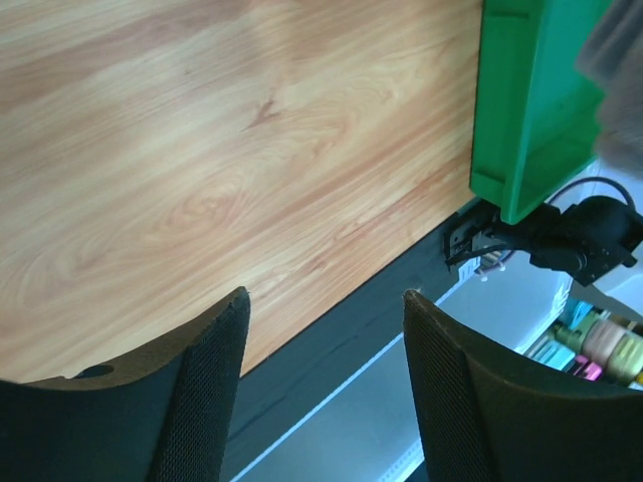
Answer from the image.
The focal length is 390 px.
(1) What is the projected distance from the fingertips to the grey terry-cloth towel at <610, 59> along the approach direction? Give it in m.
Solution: 0.089 meters.
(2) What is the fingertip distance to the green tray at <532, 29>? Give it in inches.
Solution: 11.2 inches.
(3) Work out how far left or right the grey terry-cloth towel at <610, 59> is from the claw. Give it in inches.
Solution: Right by 4.8 inches.
